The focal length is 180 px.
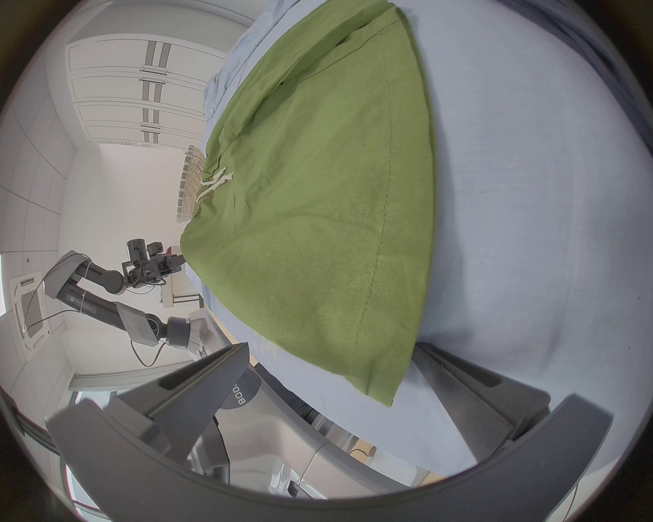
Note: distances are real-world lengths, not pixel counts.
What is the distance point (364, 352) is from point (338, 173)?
0.310 feet

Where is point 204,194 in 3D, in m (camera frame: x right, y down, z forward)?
(-0.282, -0.156, 0.343)

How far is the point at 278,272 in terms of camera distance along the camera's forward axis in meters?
0.119

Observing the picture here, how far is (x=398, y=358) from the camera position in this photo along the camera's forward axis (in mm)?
70

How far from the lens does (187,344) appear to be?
365 mm

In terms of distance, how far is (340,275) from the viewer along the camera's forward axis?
9.1 cm

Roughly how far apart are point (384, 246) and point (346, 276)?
0.96 inches

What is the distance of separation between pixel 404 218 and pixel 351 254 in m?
0.031

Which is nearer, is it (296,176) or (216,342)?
(296,176)

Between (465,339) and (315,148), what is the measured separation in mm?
143

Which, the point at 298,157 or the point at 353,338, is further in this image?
the point at 298,157

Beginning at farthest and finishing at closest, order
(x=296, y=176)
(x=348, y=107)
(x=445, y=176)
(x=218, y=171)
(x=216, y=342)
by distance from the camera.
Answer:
(x=216, y=342) > (x=218, y=171) > (x=296, y=176) > (x=348, y=107) > (x=445, y=176)

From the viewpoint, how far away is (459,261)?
0.063 meters

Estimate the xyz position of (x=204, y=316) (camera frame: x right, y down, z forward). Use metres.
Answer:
(-0.329, 0.149, 0.405)

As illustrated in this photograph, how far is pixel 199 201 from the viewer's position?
1.150 feet

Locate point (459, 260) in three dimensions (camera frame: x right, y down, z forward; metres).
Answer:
(0.056, -0.001, 0.063)

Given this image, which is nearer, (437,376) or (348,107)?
(437,376)

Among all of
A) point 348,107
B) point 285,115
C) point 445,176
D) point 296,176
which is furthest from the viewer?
point 285,115

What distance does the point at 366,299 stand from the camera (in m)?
0.080

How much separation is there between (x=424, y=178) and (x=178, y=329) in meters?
0.565

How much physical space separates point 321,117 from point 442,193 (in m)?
0.103

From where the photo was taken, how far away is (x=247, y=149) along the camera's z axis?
0.622 ft

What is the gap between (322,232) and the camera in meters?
0.099
